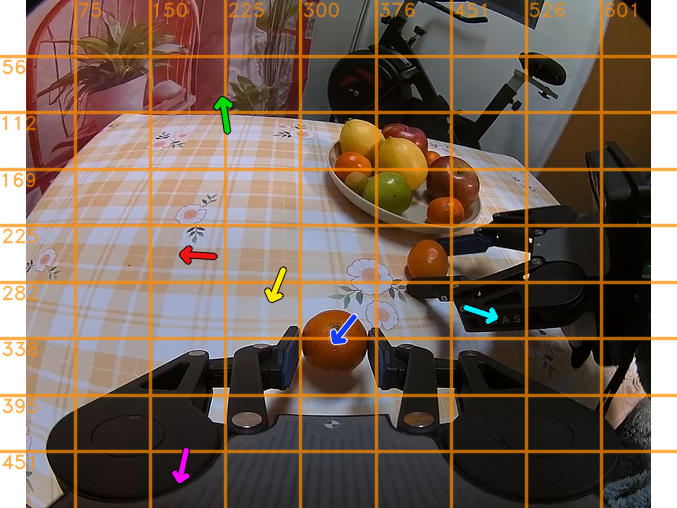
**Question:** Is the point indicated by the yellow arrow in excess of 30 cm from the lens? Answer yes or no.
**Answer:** no

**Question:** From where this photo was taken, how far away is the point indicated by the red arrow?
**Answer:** About 22.2 cm from the camera.

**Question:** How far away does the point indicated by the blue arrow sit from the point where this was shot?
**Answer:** Depth: 14.3 cm.

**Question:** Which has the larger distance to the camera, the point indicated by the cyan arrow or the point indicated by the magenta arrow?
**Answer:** The farther one is the point indicated by the cyan arrow.

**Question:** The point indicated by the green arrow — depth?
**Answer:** Roughly 66.2 cm from the viewpoint.

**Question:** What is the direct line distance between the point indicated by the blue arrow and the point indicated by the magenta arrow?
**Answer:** My estimate is 10.9 cm.

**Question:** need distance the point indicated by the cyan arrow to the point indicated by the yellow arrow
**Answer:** approx 15.5 cm

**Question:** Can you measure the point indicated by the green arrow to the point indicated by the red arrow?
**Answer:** My estimate is 64.6 cm.

